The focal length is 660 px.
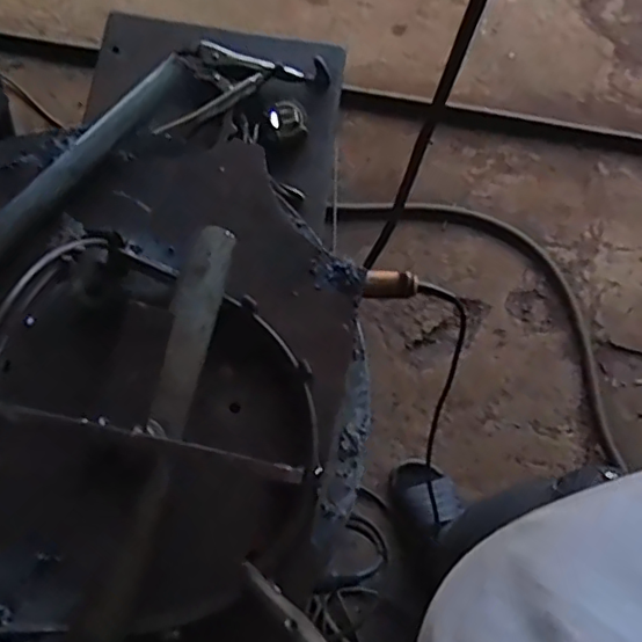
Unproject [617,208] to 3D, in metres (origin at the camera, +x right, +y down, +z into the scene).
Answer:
(0.647, -0.247, 1.439)

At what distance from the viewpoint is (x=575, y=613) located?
24.8 centimetres

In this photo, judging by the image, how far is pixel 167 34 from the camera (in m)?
0.875

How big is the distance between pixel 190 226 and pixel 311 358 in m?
0.135

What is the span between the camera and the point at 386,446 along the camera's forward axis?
127.7 centimetres

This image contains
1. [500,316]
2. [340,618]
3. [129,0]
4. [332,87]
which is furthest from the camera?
[129,0]

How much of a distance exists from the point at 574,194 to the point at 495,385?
1.553ft

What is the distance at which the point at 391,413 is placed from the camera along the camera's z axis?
130.0cm

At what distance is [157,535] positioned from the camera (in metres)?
0.403

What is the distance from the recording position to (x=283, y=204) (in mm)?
507

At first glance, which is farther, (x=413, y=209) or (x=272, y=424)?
(x=413, y=209)

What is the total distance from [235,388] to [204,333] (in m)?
0.055

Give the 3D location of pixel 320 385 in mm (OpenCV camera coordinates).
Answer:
(0, 45, 466)

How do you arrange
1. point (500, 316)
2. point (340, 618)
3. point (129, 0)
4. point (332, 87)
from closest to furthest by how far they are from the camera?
point (332, 87) < point (340, 618) < point (500, 316) < point (129, 0)

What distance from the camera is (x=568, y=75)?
150.1 centimetres

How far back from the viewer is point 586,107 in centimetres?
145.9

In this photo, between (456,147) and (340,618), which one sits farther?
(456,147)

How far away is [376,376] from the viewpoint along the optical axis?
1310mm

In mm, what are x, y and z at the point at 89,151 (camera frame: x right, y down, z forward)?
(-173, -127, 491)

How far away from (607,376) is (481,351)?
254mm

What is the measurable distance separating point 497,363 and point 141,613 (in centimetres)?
102.7

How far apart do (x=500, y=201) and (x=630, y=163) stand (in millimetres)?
294

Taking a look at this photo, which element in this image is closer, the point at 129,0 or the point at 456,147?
the point at 456,147
